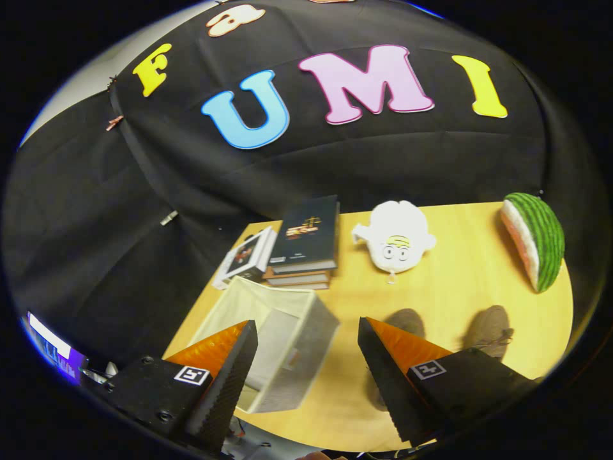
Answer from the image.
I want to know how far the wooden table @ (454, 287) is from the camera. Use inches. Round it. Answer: 14 inches
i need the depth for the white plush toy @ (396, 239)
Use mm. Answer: 416 millimetres
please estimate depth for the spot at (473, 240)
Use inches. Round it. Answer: 16 inches
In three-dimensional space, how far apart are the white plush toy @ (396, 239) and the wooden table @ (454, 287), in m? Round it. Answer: 0.18 metres
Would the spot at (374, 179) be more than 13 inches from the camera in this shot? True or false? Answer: true
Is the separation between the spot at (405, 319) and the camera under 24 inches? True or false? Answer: true
